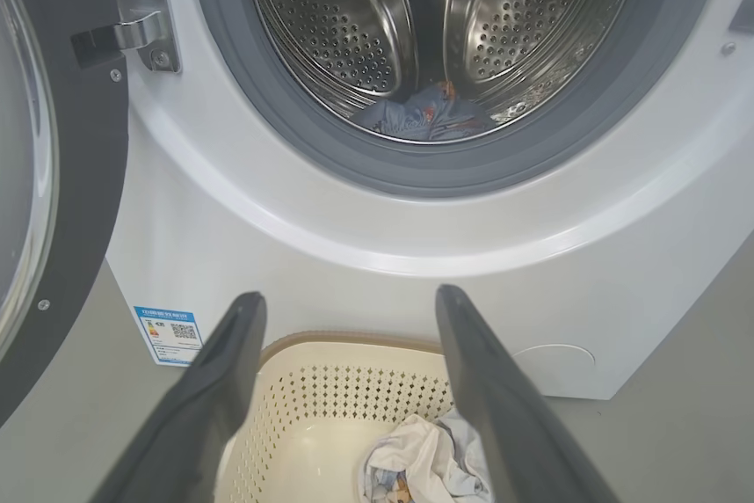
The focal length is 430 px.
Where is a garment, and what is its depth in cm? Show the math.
Position in the image: (435, 116)
Opposite edges: (416, 93), (428, 141)
Size in pixels = √((428 − 416)² + (141 − 93)²) = 49 px
True size ≈ 4.2 cm
Depth = focal length × true size ÷ size in pixels = 430 × 4.2 ÷ 49 = 36.9 cm
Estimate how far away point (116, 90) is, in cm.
26.4
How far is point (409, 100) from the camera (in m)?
0.367
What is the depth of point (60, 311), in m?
0.262
